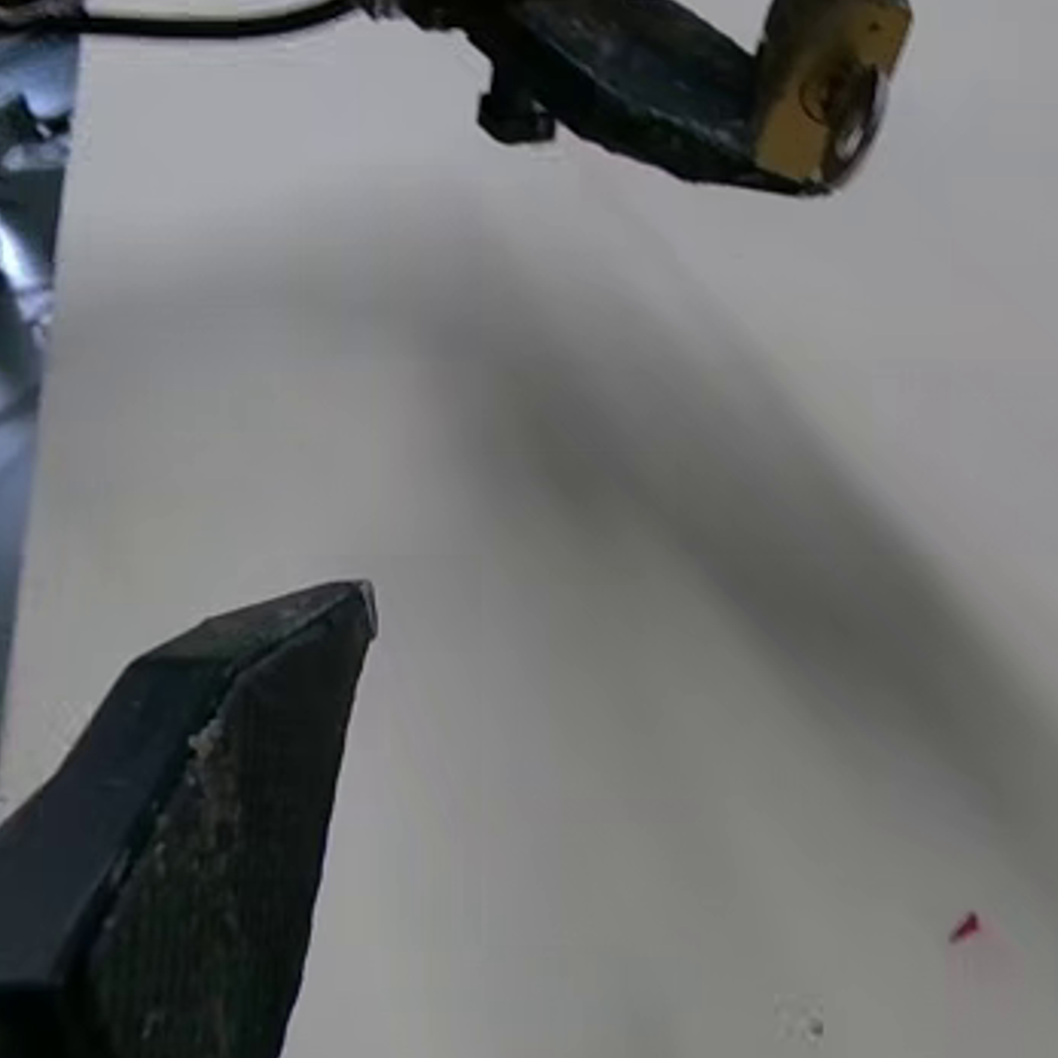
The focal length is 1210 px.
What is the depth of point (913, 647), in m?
0.26
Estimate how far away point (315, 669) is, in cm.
9.0
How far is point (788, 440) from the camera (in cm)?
31.1
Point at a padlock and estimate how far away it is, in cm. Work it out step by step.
Position in the image: (827, 65)
Edge pixels: (758, 52), (883, 92)
Size in the image = sqrt((883 - 758)**2 + (92 - 52)**2) = 131 px
Real size ~ 1.6 cm
Distance from the camera = focal length * real size / size in the image = 1210 * 1.6 / 131 = 14.8 cm
